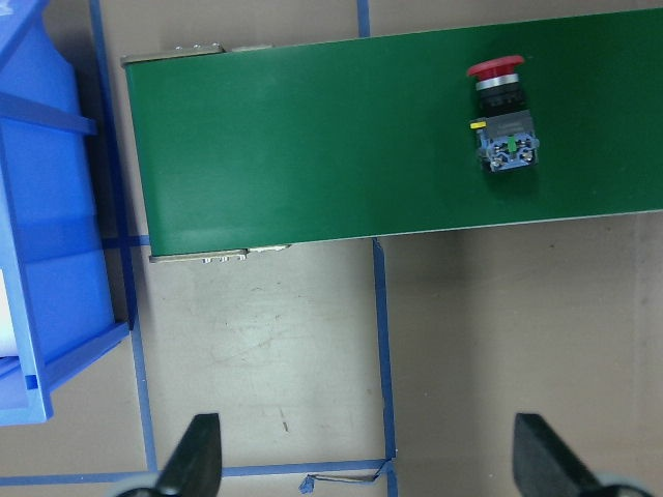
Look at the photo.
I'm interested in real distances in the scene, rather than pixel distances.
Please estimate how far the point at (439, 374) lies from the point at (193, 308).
9.6 in
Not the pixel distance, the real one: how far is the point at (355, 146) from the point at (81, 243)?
About 9.9 in, straight-line.
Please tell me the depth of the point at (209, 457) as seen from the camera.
5.2 in or so.
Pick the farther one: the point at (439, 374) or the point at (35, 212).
The point at (439, 374), it's more distant.
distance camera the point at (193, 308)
The point at (193, 308) sits about 18.1 in away.
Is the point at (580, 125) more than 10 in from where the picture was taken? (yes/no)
yes
